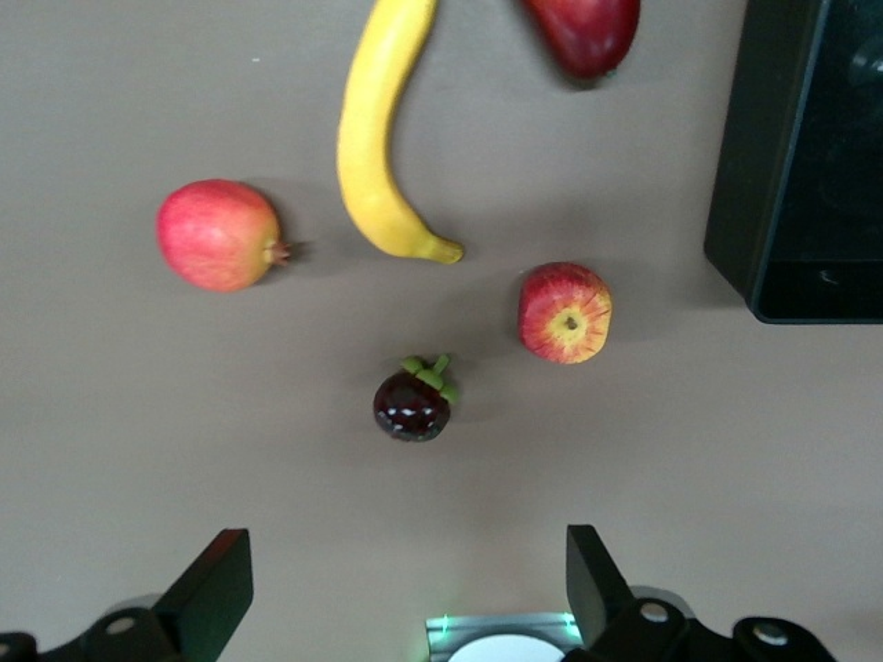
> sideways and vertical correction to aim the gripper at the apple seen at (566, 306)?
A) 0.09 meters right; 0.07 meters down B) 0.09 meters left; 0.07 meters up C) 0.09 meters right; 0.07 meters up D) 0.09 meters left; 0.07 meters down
C
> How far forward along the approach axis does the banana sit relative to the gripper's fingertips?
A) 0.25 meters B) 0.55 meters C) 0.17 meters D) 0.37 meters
C
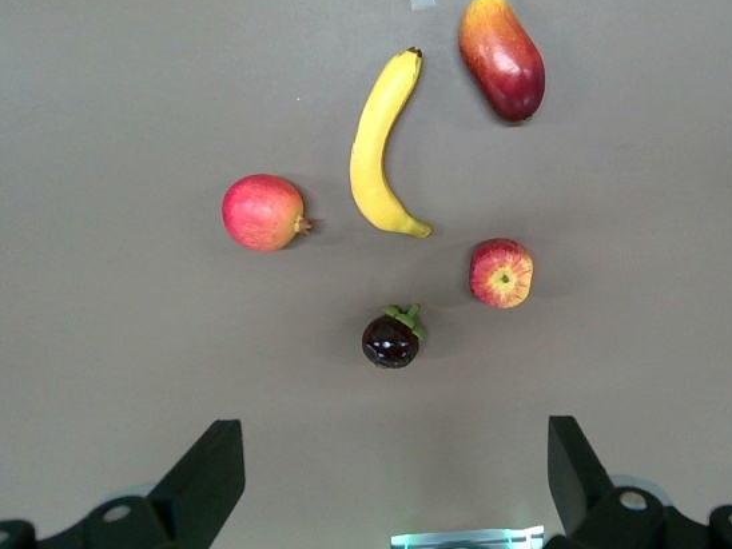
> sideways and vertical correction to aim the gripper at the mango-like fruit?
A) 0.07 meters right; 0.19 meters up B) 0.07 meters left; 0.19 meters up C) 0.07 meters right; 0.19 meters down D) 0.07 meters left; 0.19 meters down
A
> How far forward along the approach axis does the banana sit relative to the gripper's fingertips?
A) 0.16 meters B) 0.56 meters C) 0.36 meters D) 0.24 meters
C
